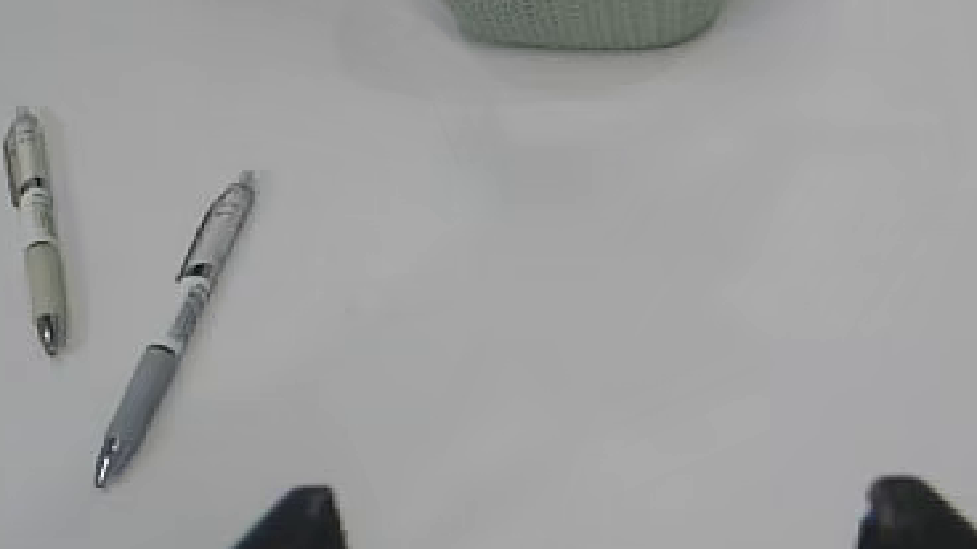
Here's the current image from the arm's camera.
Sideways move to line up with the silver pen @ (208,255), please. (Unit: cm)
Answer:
Left by 14.2 centimeters.
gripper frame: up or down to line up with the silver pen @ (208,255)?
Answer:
Down.
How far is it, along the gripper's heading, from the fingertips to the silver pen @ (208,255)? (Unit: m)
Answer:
~0.363 meters.
